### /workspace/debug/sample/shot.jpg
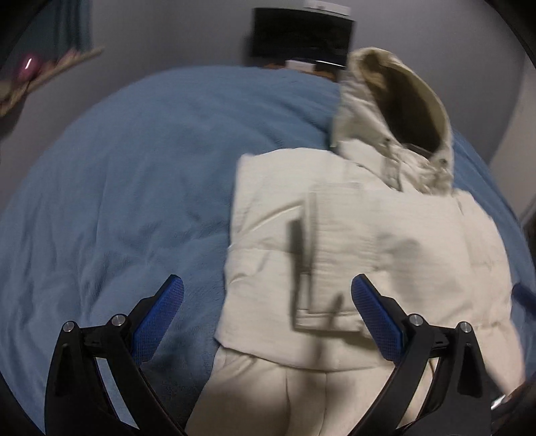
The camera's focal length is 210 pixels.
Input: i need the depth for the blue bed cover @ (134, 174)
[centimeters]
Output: 27.1 cm
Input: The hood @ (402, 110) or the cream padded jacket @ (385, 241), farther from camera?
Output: The hood
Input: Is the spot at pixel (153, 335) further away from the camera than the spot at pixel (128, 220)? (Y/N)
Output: N
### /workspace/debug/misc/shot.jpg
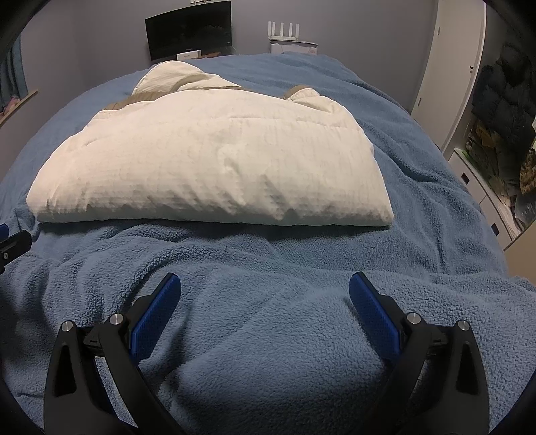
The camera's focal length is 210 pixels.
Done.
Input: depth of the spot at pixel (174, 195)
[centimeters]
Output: 17.8 cm
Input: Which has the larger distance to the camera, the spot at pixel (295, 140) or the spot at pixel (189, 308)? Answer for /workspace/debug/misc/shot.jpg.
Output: The spot at pixel (295, 140)
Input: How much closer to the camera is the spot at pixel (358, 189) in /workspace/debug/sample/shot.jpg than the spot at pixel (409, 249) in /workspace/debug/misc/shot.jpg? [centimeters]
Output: 5.1 cm
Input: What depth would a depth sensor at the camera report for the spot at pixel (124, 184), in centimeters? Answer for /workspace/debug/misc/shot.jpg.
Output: 17.0 cm
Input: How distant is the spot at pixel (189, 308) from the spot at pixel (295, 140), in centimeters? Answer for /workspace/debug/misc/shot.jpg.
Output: 18.5 cm
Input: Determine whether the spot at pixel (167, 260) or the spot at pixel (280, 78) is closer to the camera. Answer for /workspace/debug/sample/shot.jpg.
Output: The spot at pixel (167, 260)
